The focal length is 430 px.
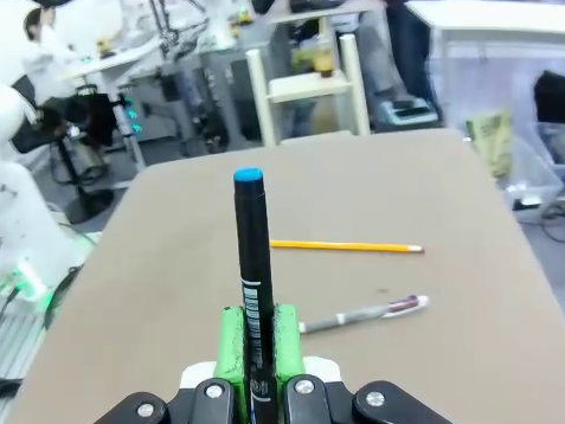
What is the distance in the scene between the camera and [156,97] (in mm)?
2572

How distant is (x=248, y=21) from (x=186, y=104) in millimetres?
714

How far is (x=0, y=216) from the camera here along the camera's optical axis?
2.105 ft

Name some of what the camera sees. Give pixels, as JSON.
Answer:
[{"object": "black pen", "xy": [255, 289]}]

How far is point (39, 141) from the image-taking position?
2169mm

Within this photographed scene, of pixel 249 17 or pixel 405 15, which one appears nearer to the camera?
pixel 405 15

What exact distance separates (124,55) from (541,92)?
97.61 inches

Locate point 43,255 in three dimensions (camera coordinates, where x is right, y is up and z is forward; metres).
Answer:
(-0.445, -0.076, 0.711)

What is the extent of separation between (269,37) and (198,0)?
52.0cm

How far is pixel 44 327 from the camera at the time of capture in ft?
2.157

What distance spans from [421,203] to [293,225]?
6.93 inches

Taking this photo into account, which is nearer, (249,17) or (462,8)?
(462,8)

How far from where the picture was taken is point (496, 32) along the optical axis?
1444 mm

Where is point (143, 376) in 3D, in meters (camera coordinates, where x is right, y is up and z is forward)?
(-0.140, -0.167, 0.399)

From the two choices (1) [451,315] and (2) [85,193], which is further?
(2) [85,193]

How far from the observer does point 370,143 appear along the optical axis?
718 millimetres

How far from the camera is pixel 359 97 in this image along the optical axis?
1.633 metres

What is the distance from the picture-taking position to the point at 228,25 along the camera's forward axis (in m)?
2.396
